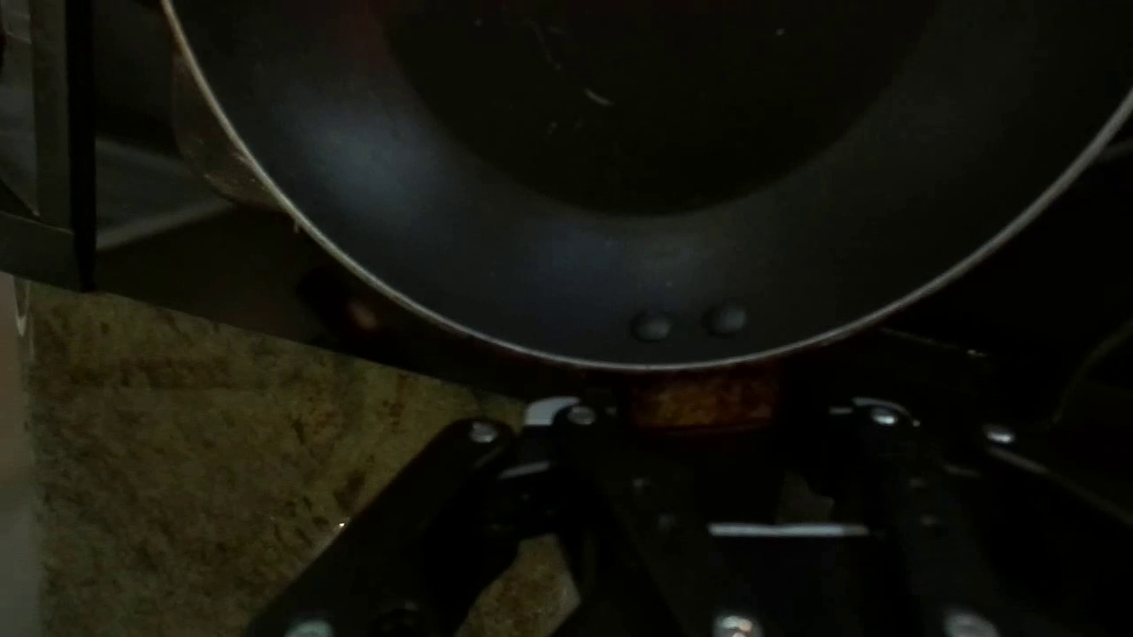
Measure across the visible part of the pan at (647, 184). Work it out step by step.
True span ≈ 15.8 cm
Opposite edges: (266, 185), (1067, 185)
Span in pixels = 1067 - 266 = 801 px
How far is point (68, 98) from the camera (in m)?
0.238
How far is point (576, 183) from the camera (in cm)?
17.1
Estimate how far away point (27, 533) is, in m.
0.327
